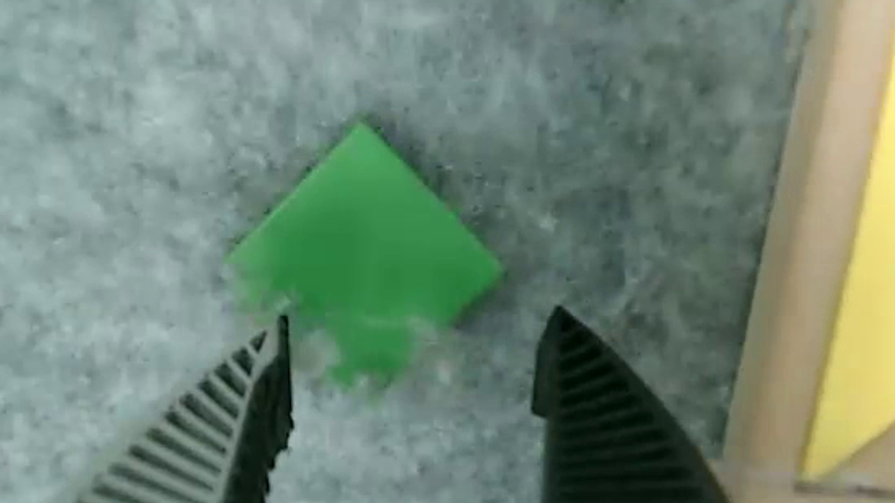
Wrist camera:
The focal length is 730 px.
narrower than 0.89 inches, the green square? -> no
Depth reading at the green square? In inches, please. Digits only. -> 5.1
